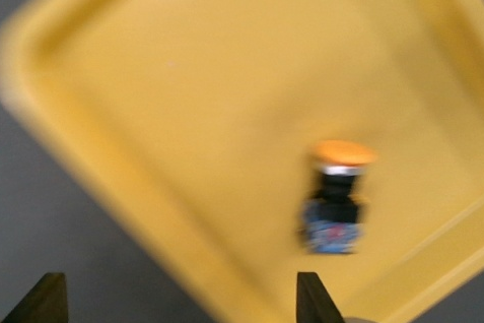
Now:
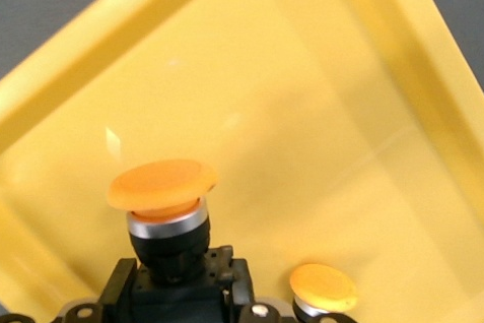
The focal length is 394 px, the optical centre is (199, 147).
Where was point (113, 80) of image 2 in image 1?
out of view
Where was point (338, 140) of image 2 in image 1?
[348, 28]
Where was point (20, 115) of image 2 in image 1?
out of view
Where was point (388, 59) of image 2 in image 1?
out of view
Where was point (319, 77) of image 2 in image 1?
out of view
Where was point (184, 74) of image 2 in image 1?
out of view
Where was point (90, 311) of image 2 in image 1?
on the gripper
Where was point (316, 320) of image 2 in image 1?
on the gripper
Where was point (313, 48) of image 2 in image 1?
out of view
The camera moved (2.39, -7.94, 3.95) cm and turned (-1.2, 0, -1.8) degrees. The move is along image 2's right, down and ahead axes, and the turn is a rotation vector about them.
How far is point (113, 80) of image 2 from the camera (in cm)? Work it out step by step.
Match in image 1: out of view, so can't triangulate
Depth: about 20.9 cm
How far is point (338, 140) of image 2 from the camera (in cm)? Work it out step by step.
Match in image 1: (348, 28)
Lens distortion: small
Without the rotation = (348, 28) rotated by (1.2, 0, 1.8) degrees = (353, 24)
Parallax in y = 24 - 140 = -116 px
Pixels from centre = 24 - 147 = -123 px
Depth = (focal length * move down - pixels from centre * move ahead) / parallax = (394 * (-7.94) - (-123) * 3.95) / (-116) = (-3128.36 - (-485.85)) / (-116) = -2642.51 / (-116) = 22.8 cm
